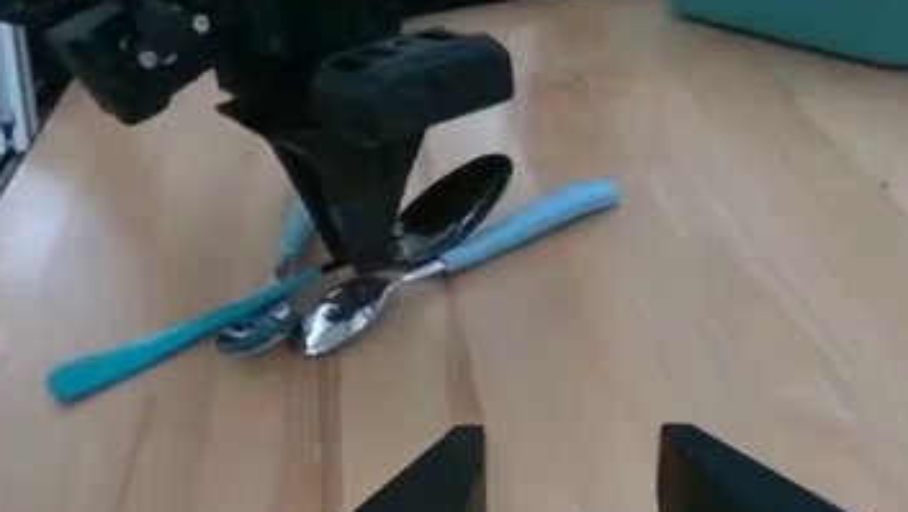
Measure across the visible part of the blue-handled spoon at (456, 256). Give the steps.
Actual size ~ 14.8 cm
Edge pixels: (298, 338), (605, 180)
Size in pixels = sqrt((605 - 298)**2 + (338 - 180)**2) = 345 px
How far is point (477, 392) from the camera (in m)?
0.285
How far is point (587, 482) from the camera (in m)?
0.250
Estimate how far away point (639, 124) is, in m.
0.418
